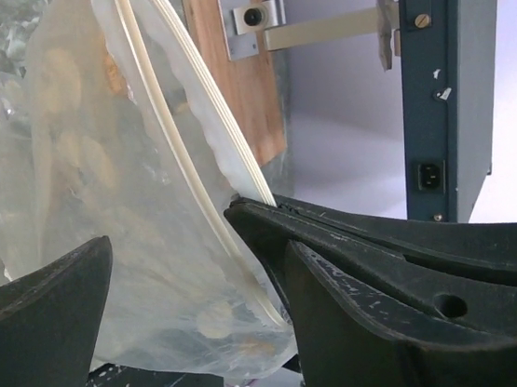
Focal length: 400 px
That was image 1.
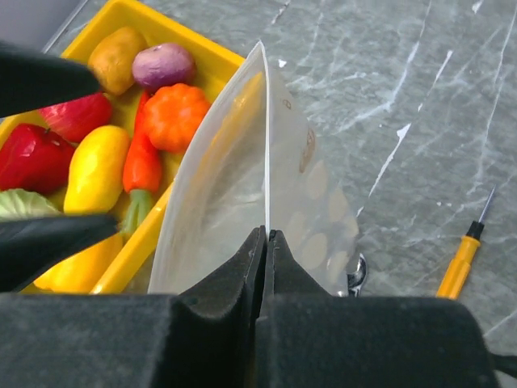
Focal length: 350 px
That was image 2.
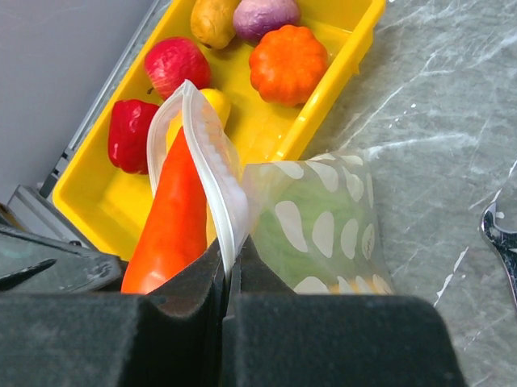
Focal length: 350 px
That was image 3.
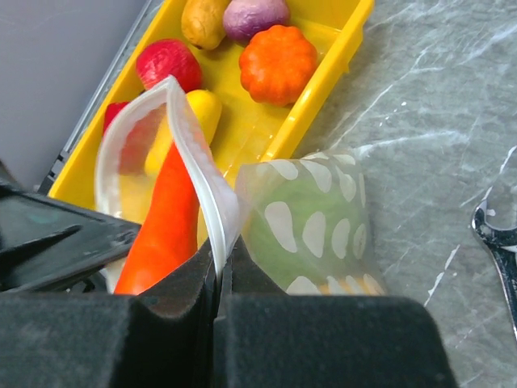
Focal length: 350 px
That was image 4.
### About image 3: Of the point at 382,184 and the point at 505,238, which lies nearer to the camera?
the point at 505,238

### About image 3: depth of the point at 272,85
35.1 cm

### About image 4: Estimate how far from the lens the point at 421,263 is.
31.8 cm

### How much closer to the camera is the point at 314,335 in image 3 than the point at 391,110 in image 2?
37.4 cm

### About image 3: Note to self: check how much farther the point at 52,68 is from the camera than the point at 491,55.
16.3 cm

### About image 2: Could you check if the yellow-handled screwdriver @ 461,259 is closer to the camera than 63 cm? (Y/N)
Y

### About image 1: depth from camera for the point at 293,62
80.1 cm

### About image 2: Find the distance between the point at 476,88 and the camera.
39.0 cm

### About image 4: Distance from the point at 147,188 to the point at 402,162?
24.5 cm

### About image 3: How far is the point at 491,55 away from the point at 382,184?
16.1 cm

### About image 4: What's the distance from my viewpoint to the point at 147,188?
21.4 cm

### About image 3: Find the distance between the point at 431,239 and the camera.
31.8 cm

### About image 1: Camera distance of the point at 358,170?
78.0 cm

